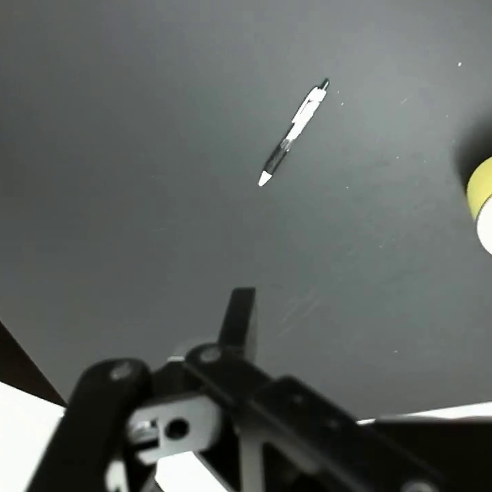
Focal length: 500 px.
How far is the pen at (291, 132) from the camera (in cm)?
55.9
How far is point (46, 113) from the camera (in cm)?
56.6
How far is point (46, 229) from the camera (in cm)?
65.2
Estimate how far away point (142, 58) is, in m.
0.523
